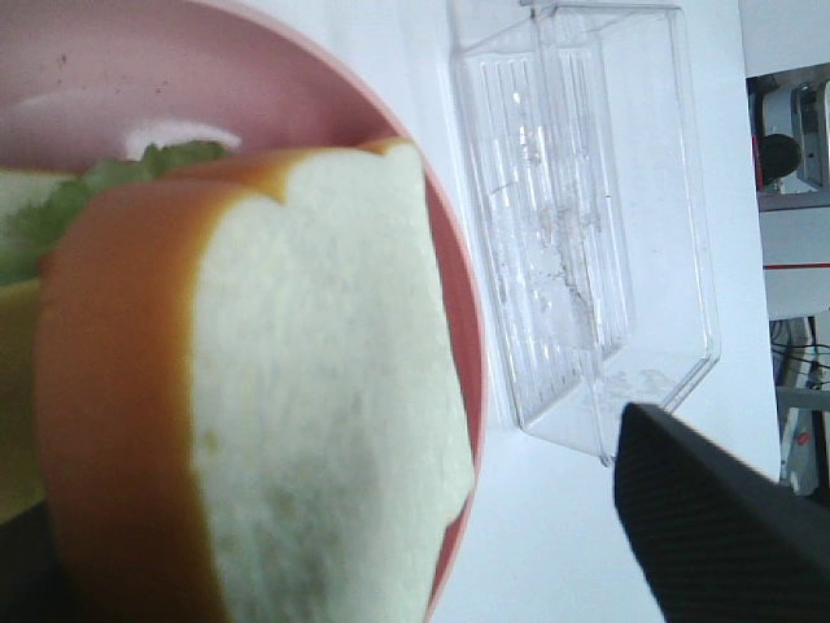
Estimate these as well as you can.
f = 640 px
Operator: how to center the jaws on the round pink plate near <105, 78>? left or right, up or down, how much
Answer in centimeters. A rough figure will do.
Robot: left by 7cm / up by 6cm
Operator: what's the forward distance to the round pink plate near <105, 78> from the fingertips along the gripper's pointing direction
Answer in centimeters. A rough figure will do.
Robot: 6cm
